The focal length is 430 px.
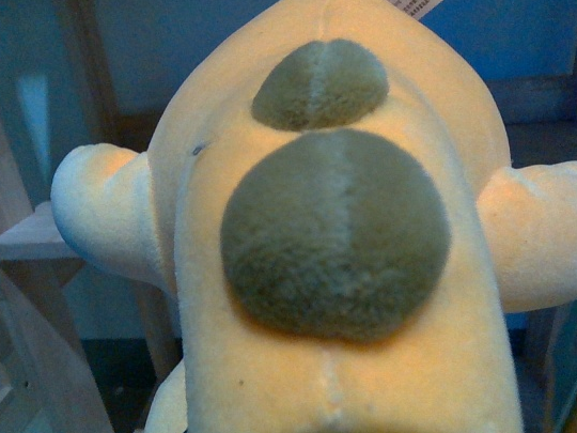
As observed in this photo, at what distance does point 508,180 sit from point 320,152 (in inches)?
2.88

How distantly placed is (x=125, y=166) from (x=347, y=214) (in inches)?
3.43

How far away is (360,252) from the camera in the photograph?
0.049 metres

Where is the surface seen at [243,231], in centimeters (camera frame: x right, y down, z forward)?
(-0.6, 0.2, 5.2)

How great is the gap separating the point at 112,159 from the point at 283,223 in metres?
0.092

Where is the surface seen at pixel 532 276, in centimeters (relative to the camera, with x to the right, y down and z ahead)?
(5.9, 1.5, 10.4)

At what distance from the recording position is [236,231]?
0.173 ft

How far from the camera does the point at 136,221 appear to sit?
0.111 metres

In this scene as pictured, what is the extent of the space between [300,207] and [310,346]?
17 millimetres

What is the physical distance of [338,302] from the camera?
0.162ft

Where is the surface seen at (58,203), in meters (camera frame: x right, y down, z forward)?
(-0.067, -0.004, 0.122)

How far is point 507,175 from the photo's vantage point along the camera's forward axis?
0.108 m

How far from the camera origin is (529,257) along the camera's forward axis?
0.102m

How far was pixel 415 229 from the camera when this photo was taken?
5.3cm

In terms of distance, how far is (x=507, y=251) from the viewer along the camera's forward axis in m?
0.103

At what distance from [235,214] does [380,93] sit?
2.9 centimetres

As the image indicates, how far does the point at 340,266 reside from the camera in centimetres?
4.9

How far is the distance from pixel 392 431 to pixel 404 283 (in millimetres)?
17
